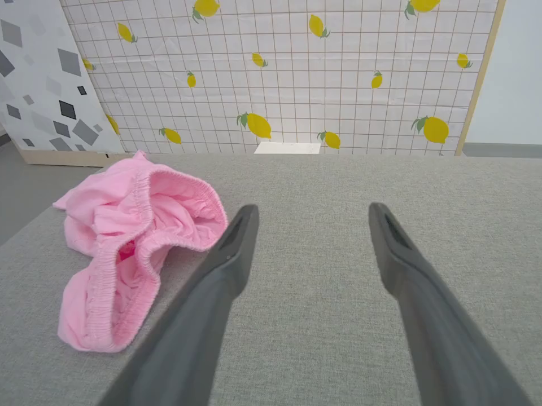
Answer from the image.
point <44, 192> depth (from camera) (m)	1.044
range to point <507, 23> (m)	0.677
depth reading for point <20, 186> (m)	1.087
